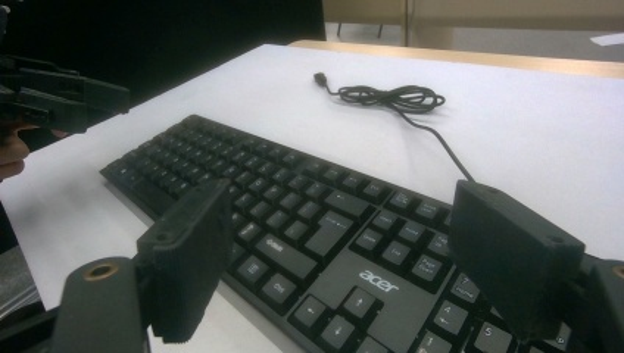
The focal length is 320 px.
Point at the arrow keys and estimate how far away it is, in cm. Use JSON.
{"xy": [361, 302], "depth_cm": 17.3}
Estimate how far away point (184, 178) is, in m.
0.295
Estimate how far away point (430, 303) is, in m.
0.168
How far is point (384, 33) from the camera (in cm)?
257.6
